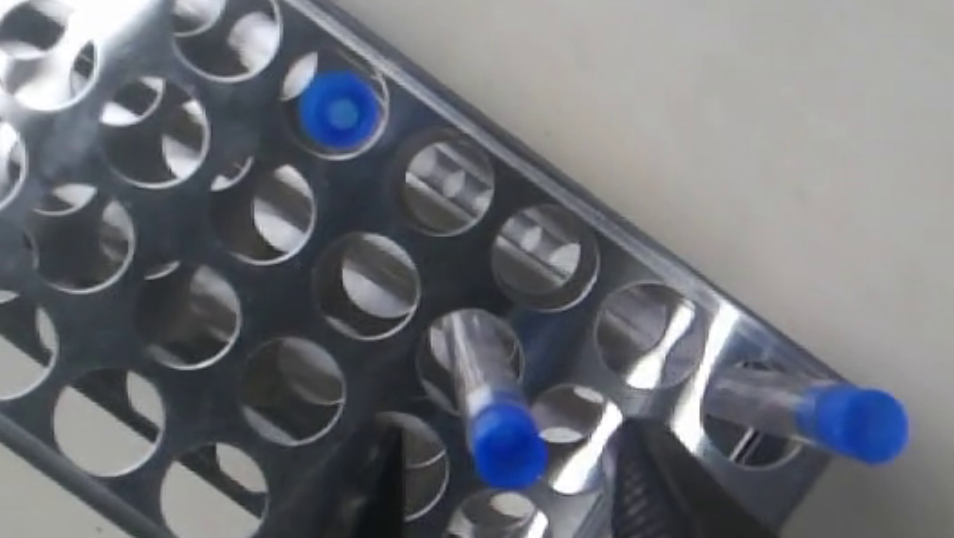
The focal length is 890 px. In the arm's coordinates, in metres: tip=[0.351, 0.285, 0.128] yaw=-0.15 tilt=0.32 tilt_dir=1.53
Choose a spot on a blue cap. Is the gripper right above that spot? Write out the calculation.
Blue cap: pixel (509, 450)
Spot straight below the gripper: (516, 436)
Error right in the picture ~ -0.002 m
Error up in the picture ~ -0.003 m
Picture right, in the arm's axes = (cos(yaw), sin(yaw)) = (cos(-0.15), sin(-0.15)) = (0.989, -0.149)
Picture up, in the arm's axes = (-sin(yaw), cos(yaw)) = (0.149, 0.989)
Move = error right * picture right + error up * picture up = -0.002 * (0.989, -0.149) + (-0.003) * (0.149, 0.989) = (-0.002, -0.003) m
Goal = tip + move = (0.351, 0.285) + (-0.002, -0.003) = (0.349, 0.282) m
Distance to move = sqrt((-0.002)**2 + (-0.003)**2) = 0.004 m
Lined up (within 0.02 m)? 0.004 < 0.02, so yes
